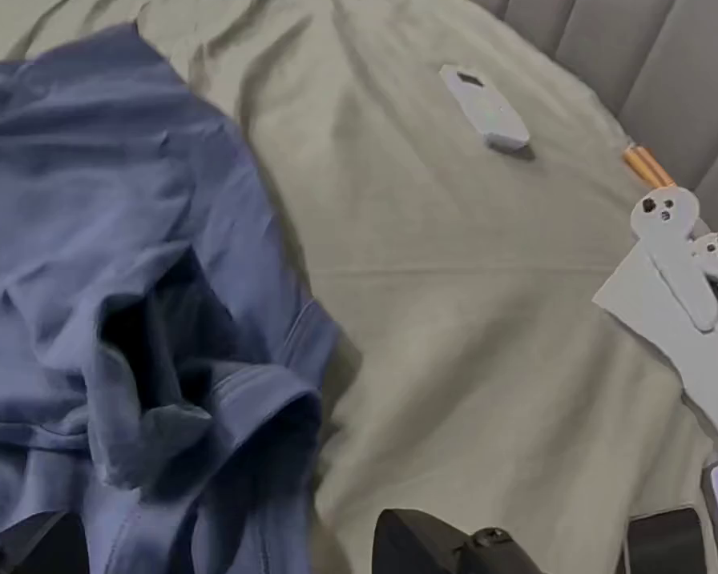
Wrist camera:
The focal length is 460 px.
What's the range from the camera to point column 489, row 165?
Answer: 34.5 cm
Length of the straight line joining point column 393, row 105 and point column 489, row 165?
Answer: 9.2 cm
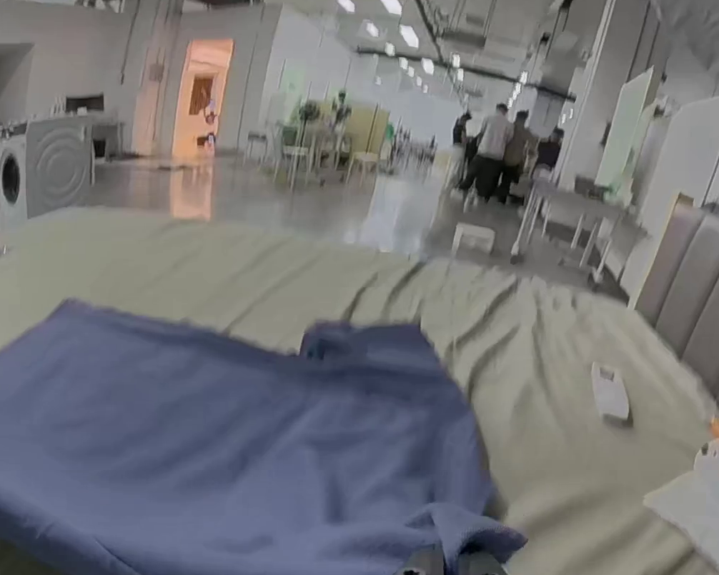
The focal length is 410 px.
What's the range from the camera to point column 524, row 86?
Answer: 631.8 cm
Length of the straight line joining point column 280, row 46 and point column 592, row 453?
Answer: 783.4 cm
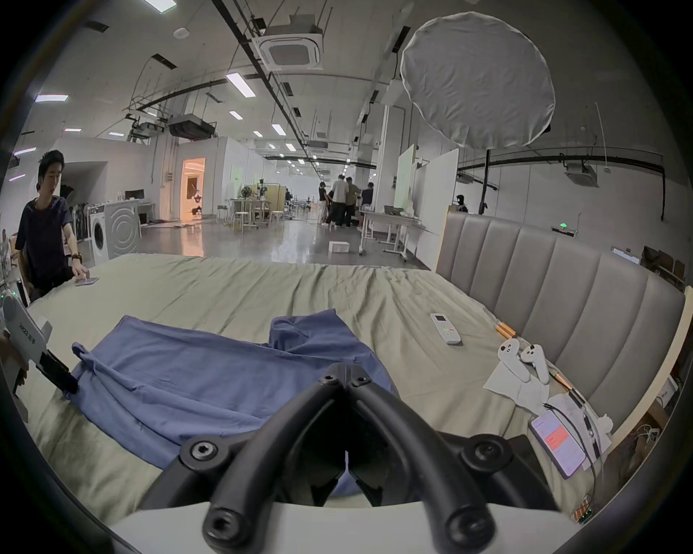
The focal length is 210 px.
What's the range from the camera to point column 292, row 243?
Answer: 383.9 cm
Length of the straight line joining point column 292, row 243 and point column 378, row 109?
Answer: 552.3 cm
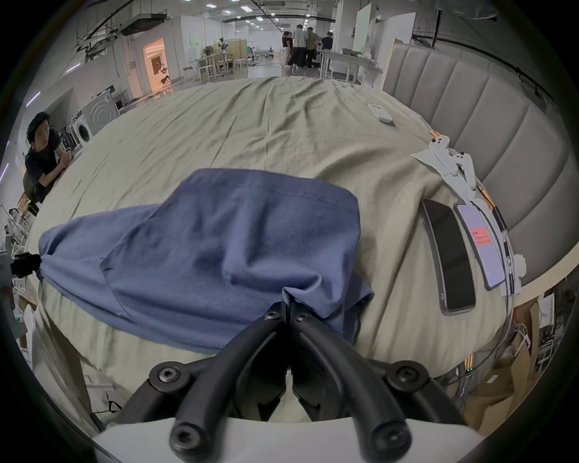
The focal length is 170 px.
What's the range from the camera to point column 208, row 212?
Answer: 14.0 cm
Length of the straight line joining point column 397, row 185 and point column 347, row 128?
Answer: 17.3 cm
